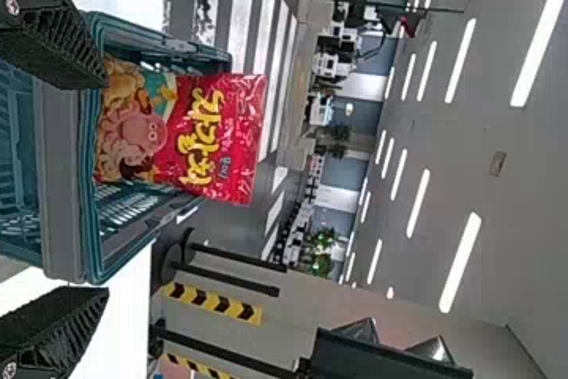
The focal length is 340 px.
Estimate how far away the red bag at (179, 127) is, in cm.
43.9
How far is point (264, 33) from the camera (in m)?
3.96
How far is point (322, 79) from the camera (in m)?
9.64
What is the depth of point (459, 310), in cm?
359.8
